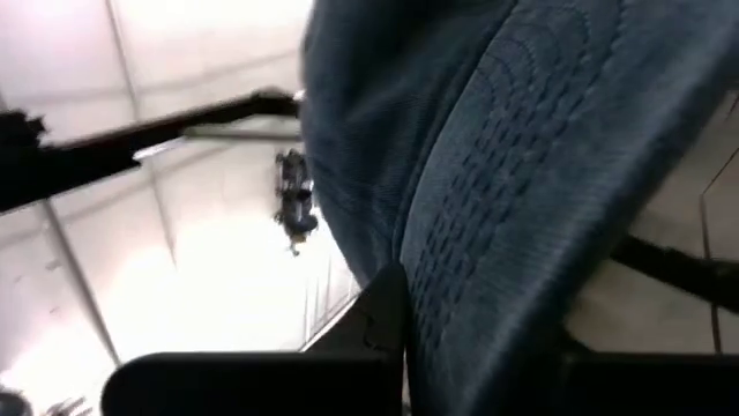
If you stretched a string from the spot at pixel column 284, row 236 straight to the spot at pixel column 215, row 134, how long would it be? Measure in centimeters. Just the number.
262.7
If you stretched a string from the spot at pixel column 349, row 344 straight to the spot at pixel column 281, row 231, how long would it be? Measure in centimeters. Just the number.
317.4
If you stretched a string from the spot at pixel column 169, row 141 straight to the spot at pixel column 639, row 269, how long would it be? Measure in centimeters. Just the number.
74.0
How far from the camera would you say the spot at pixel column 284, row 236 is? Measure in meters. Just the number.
3.208
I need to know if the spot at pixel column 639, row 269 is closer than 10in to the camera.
nope
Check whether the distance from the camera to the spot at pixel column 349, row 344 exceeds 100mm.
nope
